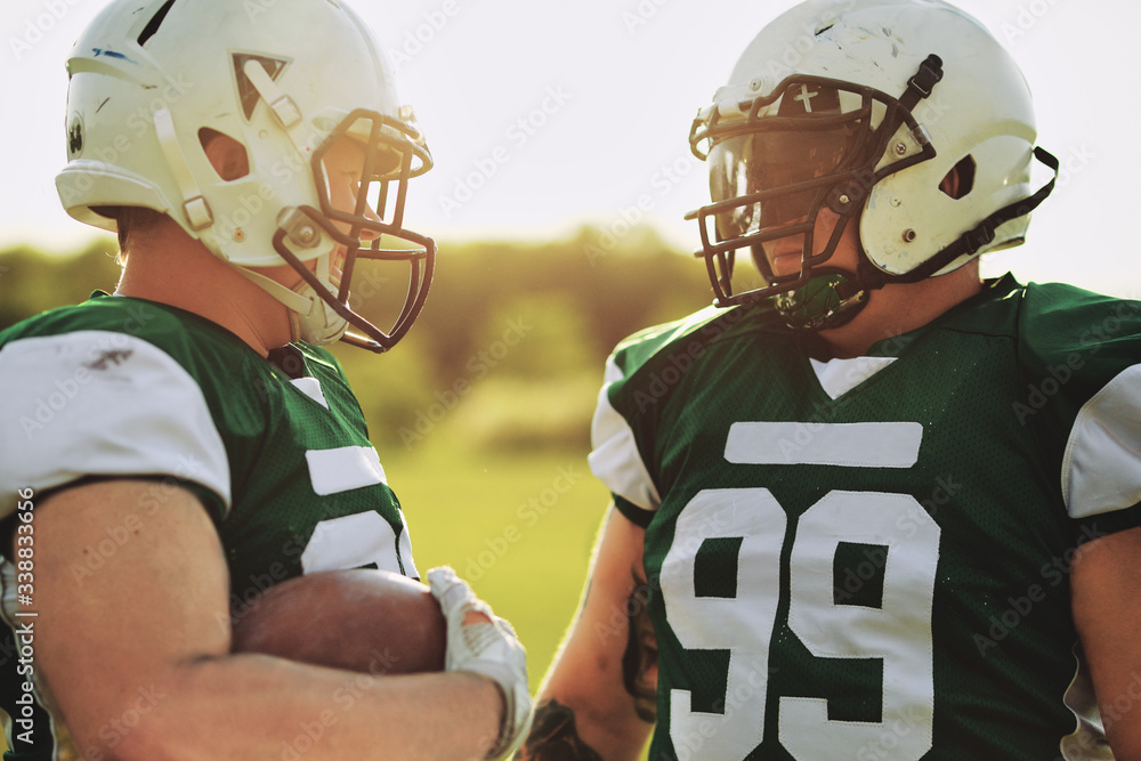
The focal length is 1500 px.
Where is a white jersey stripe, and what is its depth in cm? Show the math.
Pixel: (825, 443)
Endpoints: (727, 443), (919, 445)
Apparent span = √((919 - 727)² + (445 - 443)²) = 192 px
True span ≈ 18.2 cm
Distance from the camera = focal length × true span / apparent span = 1500 × 18.2 / 192 = 142.2 cm
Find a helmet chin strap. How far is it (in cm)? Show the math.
Pixel: (961, 243)
Endpoints: (842, 298), (1057, 181)
Apparent span = √((1057 - 842)² + (298 - 181)²) = 245 px
True span ≈ 24.3 cm
Distance from the camera = focal length × true span / apparent span = 1500 × 24.3 / 245 = 148.8 cm
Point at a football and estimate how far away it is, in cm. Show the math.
Pixel: (347, 623)
Endpoints: (233, 616), (445, 628)
Apparent span = √((445 - 233)² + (628 - 616)²) = 212 px
True span ≈ 17.0 cm
Distance from the camera = focal length × true span / apparent span = 1500 × 17.0 / 212 = 120.3 cm
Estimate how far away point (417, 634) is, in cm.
122.0
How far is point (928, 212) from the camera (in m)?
1.503
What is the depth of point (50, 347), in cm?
117.3
